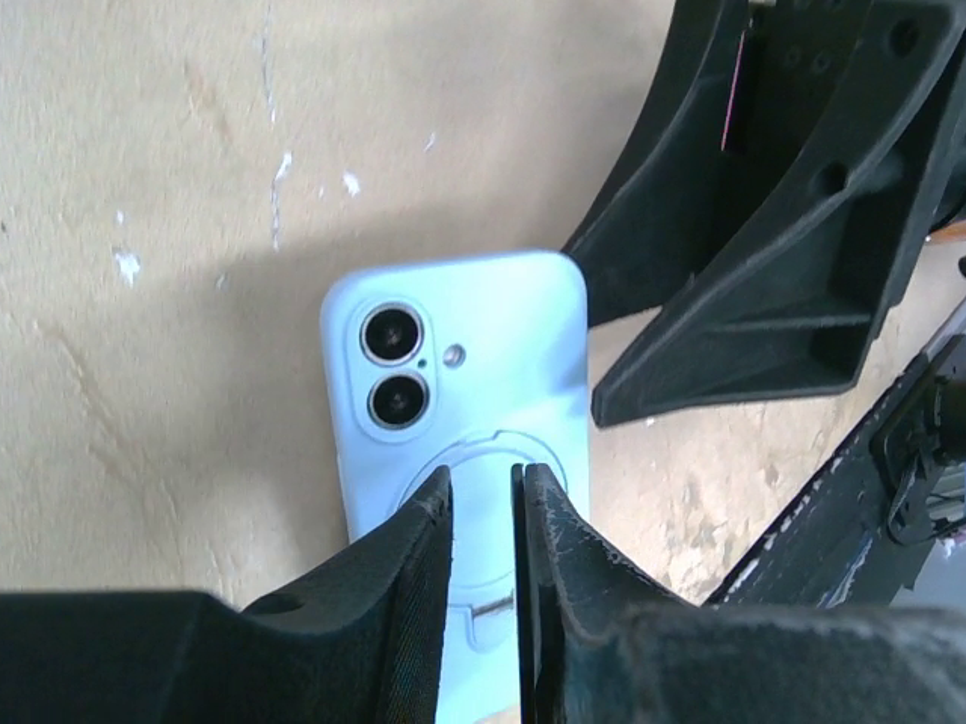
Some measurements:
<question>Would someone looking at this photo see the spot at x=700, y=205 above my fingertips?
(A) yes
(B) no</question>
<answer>A</answer>
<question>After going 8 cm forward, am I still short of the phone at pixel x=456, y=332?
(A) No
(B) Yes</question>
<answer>A</answer>
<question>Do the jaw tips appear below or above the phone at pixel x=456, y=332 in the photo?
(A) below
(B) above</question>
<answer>A</answer>
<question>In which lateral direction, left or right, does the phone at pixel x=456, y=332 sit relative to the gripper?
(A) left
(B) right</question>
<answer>A</answer>
